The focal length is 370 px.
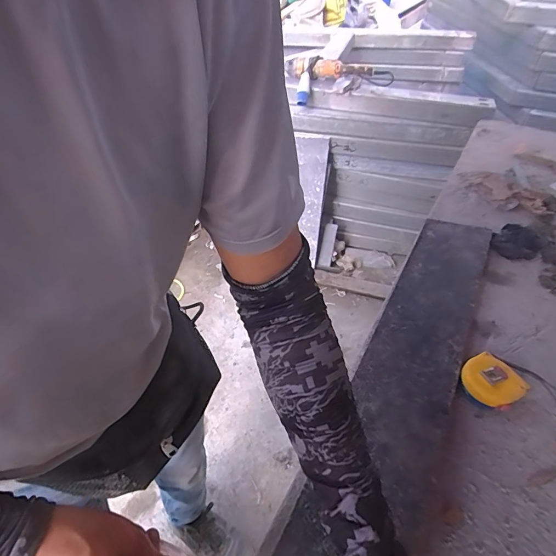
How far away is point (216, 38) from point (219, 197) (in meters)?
0.092

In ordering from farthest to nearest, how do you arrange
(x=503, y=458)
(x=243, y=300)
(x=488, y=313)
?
(x=488, y=313), (x=503, y=458), (x=243, y=300)

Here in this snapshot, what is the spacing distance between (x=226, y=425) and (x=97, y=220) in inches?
48.98

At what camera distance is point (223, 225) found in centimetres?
26.1

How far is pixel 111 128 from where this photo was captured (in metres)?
0.176

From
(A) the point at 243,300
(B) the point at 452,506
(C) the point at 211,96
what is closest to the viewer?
(C) the point at 211,96

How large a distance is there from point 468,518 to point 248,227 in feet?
1.419

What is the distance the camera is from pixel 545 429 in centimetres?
50.9

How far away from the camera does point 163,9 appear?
0.162 meters

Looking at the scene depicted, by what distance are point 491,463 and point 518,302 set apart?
32.7 cm

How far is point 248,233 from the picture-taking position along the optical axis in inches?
10.55

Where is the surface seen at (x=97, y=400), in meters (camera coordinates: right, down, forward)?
(-0.151, 0.102, 0.310)

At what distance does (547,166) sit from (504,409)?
2.786 ft

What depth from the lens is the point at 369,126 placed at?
1505 mm

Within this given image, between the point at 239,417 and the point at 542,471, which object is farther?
the point at 239,417

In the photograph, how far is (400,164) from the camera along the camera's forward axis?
1655 mm

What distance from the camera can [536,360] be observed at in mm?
590

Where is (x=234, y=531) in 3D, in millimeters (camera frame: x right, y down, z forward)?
(-121, 710, 1040)

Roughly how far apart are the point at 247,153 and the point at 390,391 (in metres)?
0.423

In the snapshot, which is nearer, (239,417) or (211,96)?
(211,96)

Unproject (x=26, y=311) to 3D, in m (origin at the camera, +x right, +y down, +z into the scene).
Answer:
(-0.137, 0.018, 0.201)

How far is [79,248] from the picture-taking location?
0.202 m

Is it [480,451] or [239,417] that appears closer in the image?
[480,451]
